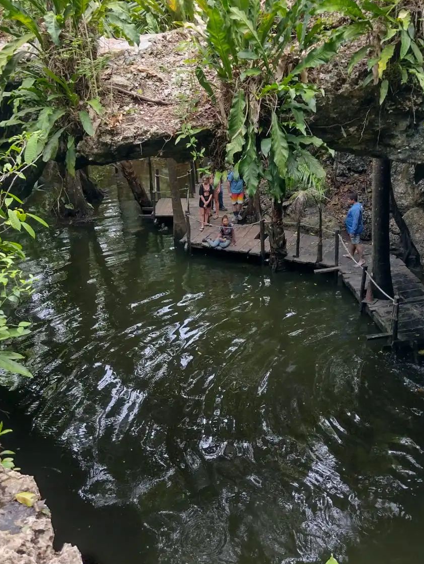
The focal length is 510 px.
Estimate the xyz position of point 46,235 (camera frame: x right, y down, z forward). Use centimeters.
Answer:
(-450, -127, 1375)

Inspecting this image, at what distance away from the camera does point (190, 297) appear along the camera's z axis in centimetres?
1050

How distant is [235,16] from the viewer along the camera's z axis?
17.0 ft

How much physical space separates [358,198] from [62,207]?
27.2 feet

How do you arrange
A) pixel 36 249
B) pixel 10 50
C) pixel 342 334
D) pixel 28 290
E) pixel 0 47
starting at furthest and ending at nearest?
1. pixel 36 249
2. pixel 342 334
3. pixel 0 47
4. pixel 10 50
5. pixel 28 290

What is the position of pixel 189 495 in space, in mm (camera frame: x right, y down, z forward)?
(-254, 2354, 5757)

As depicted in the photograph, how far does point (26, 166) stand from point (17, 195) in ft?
3.77

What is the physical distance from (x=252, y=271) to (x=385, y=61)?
22.9 feet

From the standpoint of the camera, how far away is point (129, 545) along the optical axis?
5.25m

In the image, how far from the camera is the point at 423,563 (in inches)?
194

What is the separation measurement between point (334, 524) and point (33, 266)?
907 cm

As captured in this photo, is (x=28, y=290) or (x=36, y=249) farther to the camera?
(x=36, y=249)

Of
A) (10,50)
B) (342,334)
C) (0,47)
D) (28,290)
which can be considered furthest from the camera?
(342,334)

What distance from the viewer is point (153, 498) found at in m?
5.76

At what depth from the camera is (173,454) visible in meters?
6.33

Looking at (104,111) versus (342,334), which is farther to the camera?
(342,334)

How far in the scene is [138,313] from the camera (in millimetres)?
9834

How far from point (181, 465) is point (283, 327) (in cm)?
369

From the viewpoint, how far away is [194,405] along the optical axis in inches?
282

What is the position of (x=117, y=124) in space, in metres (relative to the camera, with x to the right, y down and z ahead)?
(-1.17, -1.95, 6.16)

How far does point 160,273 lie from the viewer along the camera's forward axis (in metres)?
11.7

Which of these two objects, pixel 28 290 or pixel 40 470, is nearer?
pixel 28 290

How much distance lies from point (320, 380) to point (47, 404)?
3.95m
